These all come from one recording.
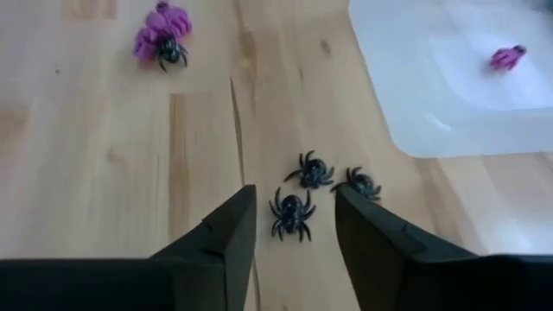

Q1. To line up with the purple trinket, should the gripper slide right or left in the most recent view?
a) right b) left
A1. a

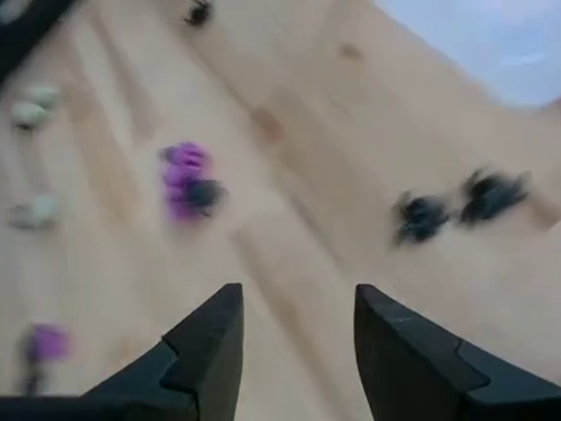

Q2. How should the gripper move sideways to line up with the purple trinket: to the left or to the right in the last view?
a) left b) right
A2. a

